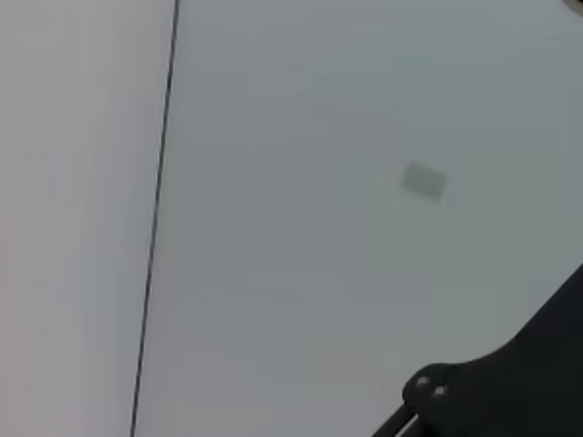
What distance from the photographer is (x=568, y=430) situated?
13.03 inches

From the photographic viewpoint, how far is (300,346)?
85.0 centimetres

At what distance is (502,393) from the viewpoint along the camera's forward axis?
0.35m

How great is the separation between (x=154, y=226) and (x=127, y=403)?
0.436ft

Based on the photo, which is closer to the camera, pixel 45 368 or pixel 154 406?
pixel 45 368

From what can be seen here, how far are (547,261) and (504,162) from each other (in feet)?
0.24

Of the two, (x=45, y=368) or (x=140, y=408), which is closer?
(x=45, y=368)

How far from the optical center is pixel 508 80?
0.80m

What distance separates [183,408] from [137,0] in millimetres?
298

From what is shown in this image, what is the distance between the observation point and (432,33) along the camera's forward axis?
32.14 inches

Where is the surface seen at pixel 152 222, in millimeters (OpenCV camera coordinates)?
(-103, 3, 877)

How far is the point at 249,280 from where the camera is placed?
85.9 cm

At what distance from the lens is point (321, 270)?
0.84m

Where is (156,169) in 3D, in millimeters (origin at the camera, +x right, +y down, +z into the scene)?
(-99, -36, 870)

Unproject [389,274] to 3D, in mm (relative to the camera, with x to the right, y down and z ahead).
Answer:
(69, 40, 831)

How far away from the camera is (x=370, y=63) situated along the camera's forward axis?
32.65 inches

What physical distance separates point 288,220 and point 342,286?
2.43 inches

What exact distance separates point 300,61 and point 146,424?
0.962ft

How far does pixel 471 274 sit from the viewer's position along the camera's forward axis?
816 millimetres

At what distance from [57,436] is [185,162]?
0.22 metres

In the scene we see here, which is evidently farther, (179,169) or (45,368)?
(179,169)
